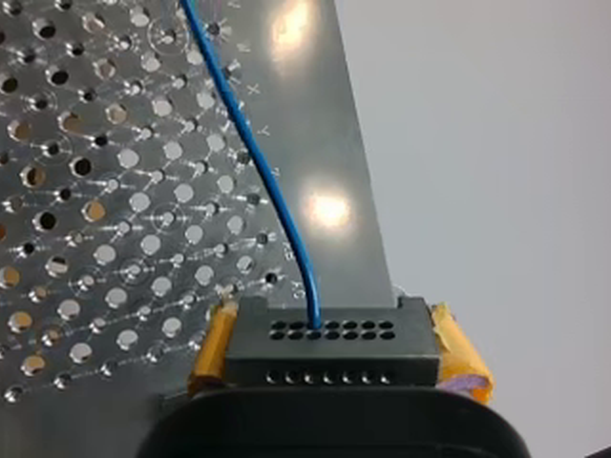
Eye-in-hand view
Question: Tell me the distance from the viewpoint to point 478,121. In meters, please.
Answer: 0.337 meters

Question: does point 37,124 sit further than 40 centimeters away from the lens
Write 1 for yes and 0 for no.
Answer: 0

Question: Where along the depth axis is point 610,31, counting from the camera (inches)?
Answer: 14.1 inches

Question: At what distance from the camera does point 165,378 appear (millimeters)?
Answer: 269 millimeters

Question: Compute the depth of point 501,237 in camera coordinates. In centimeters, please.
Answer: 34.6 centimeters

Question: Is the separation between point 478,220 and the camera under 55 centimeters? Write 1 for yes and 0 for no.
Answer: 1

